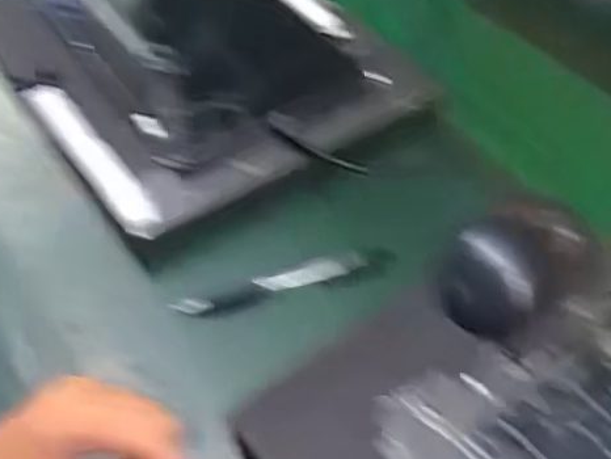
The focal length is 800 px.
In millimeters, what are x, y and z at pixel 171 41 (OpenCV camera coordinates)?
(-100, -140, 588)

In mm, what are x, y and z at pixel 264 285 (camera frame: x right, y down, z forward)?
(-26, 35, 506)

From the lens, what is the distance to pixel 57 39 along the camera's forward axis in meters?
0.594

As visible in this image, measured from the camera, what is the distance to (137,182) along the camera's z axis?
528 mm

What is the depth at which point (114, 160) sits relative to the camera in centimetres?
53.7

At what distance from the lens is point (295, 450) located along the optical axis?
1.386 feet

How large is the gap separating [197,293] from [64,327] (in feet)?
0.273

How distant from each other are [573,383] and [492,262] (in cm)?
8.0

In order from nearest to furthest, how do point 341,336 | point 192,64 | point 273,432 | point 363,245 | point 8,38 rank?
point 273,432, point 341,336, point 363,245, point 192,64, point 8,38

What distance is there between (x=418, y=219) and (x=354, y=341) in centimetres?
10.2

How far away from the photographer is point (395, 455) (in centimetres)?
40.9

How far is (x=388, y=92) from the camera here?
574 mm

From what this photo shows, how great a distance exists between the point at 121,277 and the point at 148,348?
0.179ft

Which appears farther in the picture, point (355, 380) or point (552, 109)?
point (552, 109)

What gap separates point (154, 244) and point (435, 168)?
19.4 centimetres

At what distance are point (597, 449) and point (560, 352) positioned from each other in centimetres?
5.9

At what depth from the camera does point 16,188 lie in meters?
0.558

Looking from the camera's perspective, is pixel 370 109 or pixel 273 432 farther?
pixel 370 109

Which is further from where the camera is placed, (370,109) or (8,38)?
(8,38)

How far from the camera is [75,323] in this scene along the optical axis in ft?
1.596

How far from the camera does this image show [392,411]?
16.55 inches

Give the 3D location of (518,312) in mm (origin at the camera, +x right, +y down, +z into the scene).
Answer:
(121, 47, 455)

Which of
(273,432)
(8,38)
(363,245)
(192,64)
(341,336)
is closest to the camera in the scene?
(273,432)
